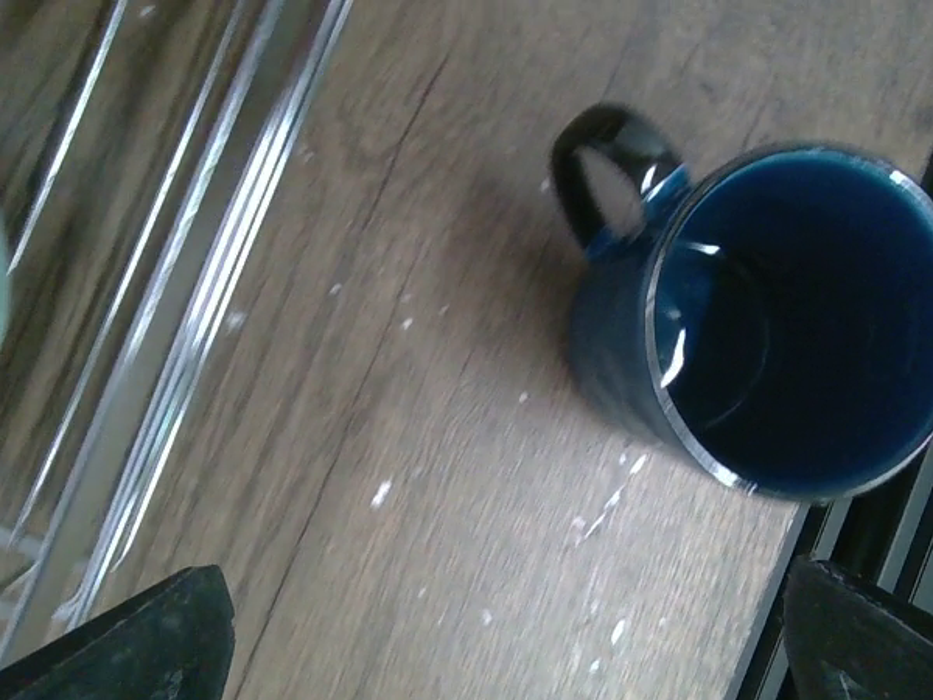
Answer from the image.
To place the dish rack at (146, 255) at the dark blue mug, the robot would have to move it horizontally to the right in the image.
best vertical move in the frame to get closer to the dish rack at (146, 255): up
